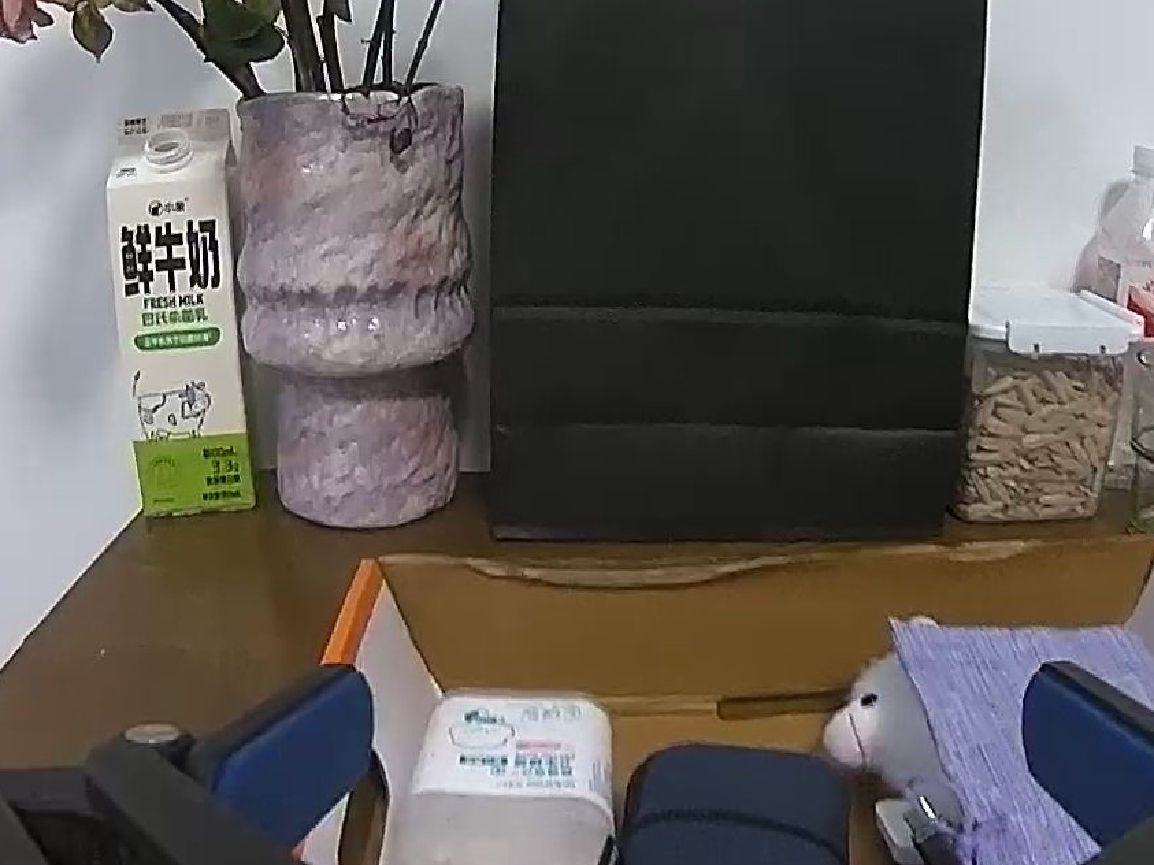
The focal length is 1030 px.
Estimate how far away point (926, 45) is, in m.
0.49
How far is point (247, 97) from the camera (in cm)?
48.6
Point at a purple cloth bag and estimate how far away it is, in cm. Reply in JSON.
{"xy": [997, 735], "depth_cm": 28.6}
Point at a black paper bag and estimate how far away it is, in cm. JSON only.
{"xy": [737, 242], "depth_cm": 52.1}
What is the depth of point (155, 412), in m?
0.53
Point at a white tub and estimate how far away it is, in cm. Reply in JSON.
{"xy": [511, 757], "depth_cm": 30.3}
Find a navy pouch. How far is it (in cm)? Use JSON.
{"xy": [730, 839], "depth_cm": 27.2}
